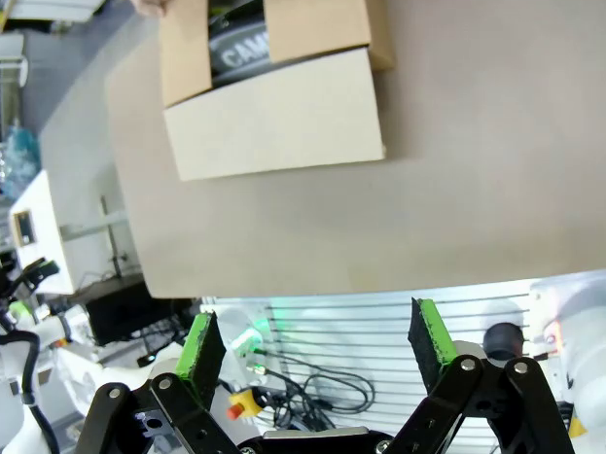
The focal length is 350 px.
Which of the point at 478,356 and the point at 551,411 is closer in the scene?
the point at 551,411

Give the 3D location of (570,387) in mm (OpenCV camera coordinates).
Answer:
(342, 202, 327)

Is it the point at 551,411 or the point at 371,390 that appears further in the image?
the point at 371,390

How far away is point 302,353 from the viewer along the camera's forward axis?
0.725 meters

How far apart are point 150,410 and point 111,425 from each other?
13mm

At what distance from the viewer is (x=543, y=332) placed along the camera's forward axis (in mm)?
457

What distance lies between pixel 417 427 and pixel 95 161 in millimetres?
786

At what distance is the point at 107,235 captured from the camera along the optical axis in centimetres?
69.5

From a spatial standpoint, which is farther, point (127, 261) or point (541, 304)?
point (127, 261)

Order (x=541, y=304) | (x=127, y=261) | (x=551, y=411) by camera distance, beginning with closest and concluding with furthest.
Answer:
(x=551, y=411) → (x=541, y=304) → (x=127, y=261)

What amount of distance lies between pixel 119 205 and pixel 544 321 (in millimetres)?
822

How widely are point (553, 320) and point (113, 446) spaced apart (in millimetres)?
606

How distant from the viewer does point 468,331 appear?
0.554m

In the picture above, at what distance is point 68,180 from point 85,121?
0.160 meters

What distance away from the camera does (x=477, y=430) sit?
0.601m

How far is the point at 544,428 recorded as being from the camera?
65 mm

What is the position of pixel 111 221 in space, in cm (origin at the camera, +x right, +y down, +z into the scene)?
(-40.6, -1.4, 67.8)

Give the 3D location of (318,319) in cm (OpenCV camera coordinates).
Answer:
(2.4, 14.1, 53.1)

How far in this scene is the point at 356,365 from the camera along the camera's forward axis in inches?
26.93

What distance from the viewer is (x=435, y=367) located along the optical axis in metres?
0.106

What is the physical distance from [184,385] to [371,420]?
2.415 feet

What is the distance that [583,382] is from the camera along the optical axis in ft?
0.988

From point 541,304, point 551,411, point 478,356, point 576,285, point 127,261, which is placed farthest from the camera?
point 127,261
